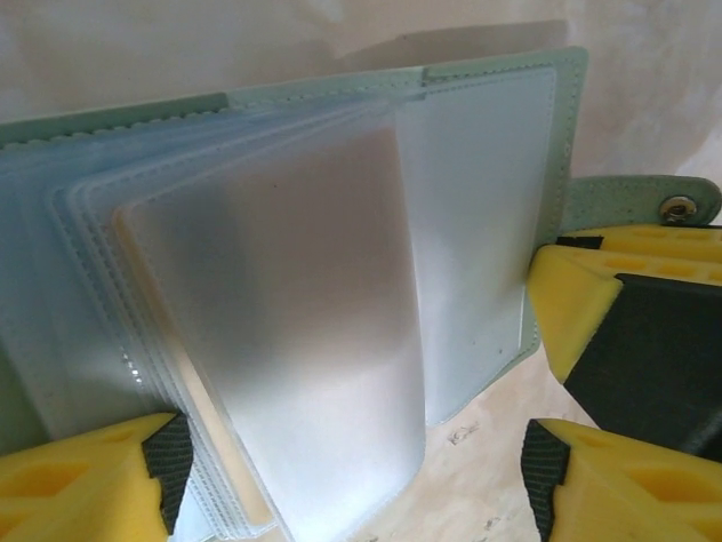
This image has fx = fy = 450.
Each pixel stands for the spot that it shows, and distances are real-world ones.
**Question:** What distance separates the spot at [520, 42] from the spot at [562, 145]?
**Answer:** Approx. 3.4 cm.

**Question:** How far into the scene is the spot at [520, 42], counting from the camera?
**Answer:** Approx. 12.2 cm.

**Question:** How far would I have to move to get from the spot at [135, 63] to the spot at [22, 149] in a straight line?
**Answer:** Approx. 2.3 cm.

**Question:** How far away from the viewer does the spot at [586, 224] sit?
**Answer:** Approx. 15.7 cm.

